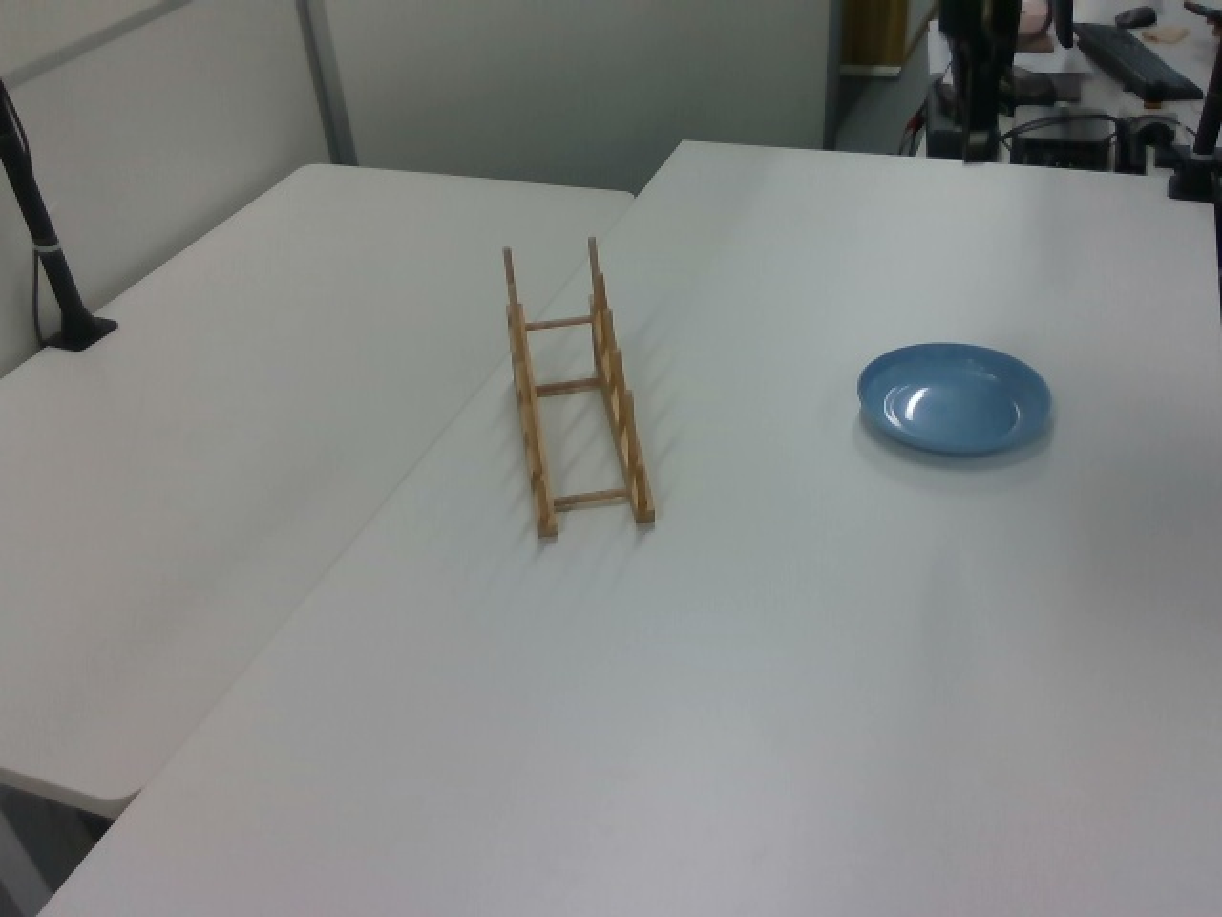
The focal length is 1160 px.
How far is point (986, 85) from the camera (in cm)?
109.1
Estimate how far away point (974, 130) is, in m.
1.119
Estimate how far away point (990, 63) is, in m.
1.107
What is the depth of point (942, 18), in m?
1.112
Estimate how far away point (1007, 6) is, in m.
1.082
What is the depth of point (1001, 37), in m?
1.097
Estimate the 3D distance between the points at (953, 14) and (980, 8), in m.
0.025
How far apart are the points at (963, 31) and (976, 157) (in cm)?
12.1
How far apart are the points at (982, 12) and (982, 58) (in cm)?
4.3
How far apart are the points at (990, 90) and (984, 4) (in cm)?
7.8
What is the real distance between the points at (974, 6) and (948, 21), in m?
0.031
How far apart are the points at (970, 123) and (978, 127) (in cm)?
0.9
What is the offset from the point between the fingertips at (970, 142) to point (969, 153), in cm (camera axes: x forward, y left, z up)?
-4.3, 1.5, -2.3
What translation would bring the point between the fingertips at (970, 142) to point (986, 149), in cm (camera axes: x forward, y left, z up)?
-4.8, 0.0, -2.1
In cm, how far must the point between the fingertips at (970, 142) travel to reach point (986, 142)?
5.5
